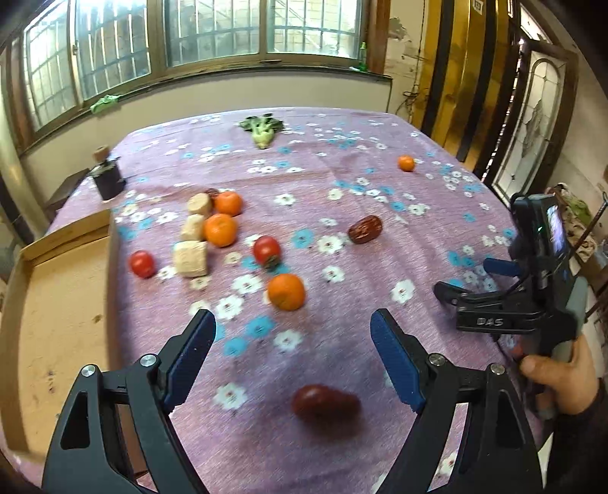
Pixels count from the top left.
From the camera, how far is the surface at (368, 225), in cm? 24.9 cm
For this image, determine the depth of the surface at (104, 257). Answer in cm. 22.7 cm
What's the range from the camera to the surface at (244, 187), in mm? 320 mm
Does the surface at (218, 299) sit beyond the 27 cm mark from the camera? No
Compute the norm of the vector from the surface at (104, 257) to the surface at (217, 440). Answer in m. 0.249 m
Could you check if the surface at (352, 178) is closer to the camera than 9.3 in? No
